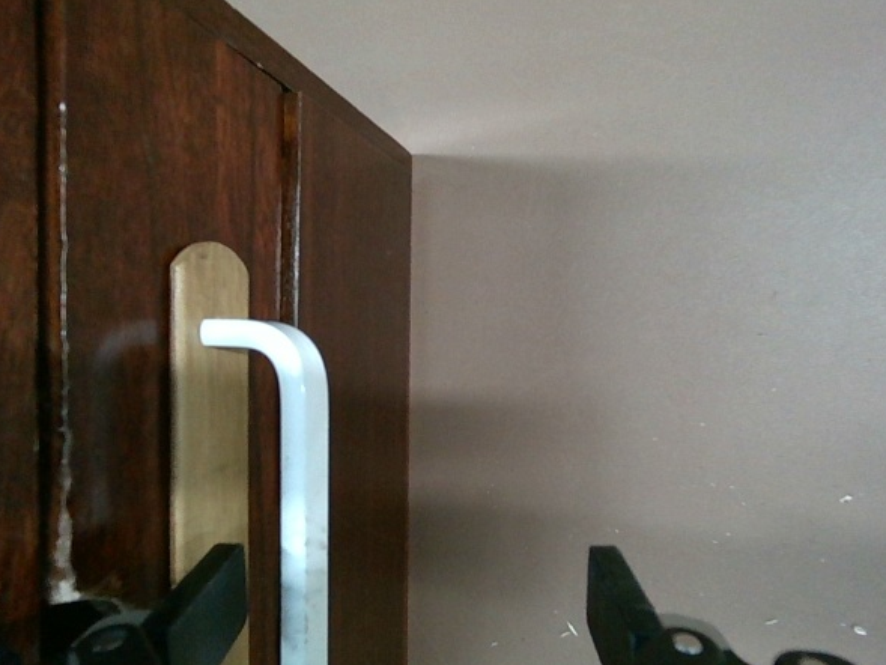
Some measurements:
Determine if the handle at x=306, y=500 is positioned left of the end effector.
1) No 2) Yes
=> 2)
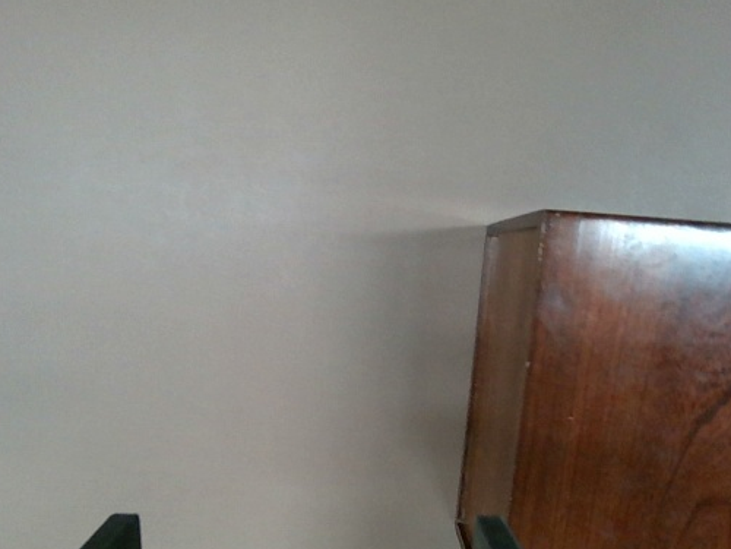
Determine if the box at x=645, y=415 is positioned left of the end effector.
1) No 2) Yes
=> 1)
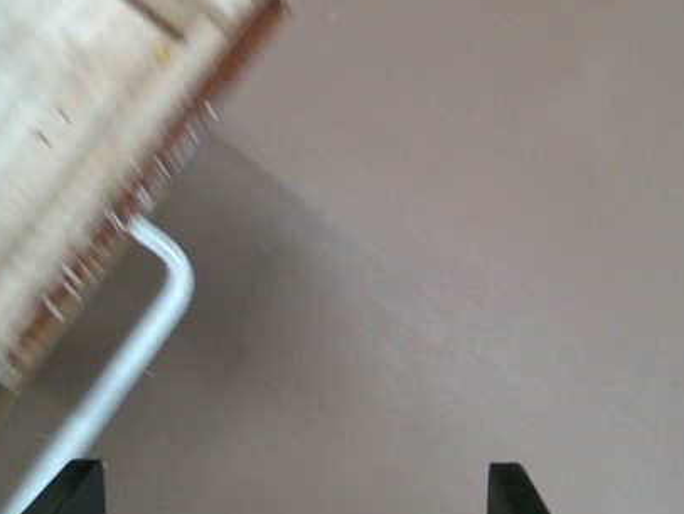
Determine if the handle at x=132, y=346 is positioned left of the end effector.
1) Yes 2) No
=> 1)
